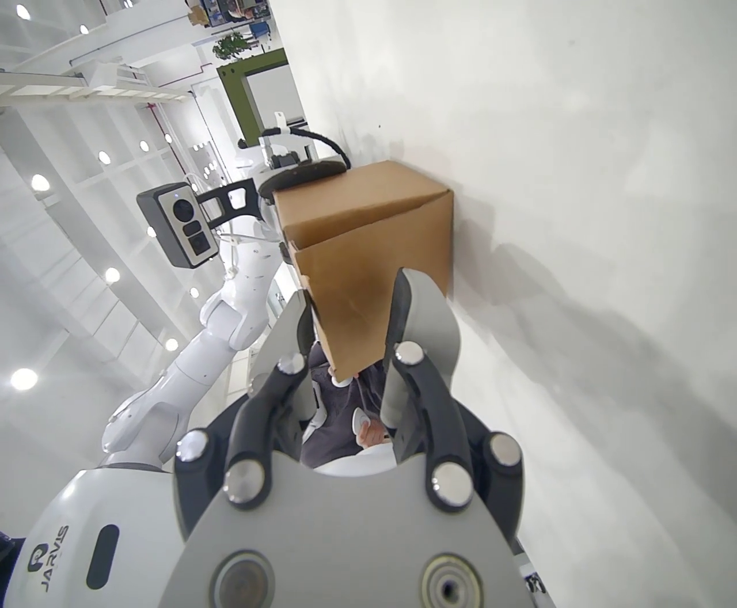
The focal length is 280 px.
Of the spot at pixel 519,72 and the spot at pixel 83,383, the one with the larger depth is the spot at pixel 83,383.
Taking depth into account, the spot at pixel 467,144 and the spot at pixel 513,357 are 9 centimeters apart.
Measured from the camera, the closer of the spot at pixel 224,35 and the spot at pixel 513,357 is the spot at pixel 513,357.
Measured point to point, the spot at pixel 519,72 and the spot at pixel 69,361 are 540 centimeters apart.
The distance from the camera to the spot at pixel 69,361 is 350 centimeters.
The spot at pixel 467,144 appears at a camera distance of 10 centimeters.
